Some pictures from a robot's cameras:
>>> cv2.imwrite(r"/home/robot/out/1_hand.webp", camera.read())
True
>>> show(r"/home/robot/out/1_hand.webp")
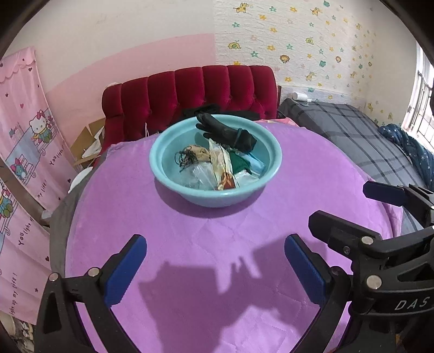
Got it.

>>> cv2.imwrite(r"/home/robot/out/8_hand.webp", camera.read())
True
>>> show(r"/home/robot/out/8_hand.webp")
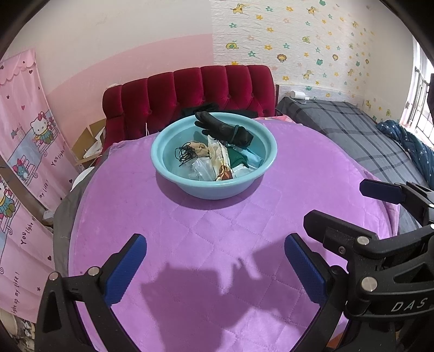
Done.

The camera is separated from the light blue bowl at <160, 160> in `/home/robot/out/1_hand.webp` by 33 centimeters.
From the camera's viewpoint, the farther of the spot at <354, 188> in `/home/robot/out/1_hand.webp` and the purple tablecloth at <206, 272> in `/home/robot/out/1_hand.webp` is the spot at <354, 188> in `/home/robot/out/1_hand.webp`.
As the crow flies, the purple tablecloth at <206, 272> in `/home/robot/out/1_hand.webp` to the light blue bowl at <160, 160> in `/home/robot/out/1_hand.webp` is 23 centimeters.
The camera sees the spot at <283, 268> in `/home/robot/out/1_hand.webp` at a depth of 25 centimeters.
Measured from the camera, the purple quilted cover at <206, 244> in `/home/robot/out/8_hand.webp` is 29 centimeters away.
